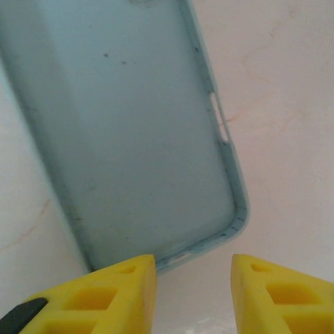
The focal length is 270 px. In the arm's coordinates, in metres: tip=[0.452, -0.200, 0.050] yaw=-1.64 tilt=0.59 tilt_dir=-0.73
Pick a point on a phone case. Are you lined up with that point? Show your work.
Phone case: at (119, 119)
Going straight down, the gripper lands at: (169, 247)
Gap right in the image ≈ -0.021 m
Gap up in the image ≈ 0.055 m
Image right, in the arm's axes = (cos(yaw), sin(yaw)) = (cos(-1.64), sin(-1.64)) = (-0.069, -0.998)
Image up, in the arm's axes = (-sin(yaw), cos(yaw)) = (0.998, -0.069)
Move = gap right * image right + gap up * image up = -0.021 * (-0.069, -0.998) + 0.055 * (0.998, -0.069) = (0.056, 0.017) m
Target = tip + move = (0.452, -0.200) + (0.056, 0.017) = (0.508, -0.183) m
Distance to move = sqrt(0.056^2 + 0.017^2) = 0.059 m
Lined up (within 0.02 m)? 0.059 >= 0.02, so no
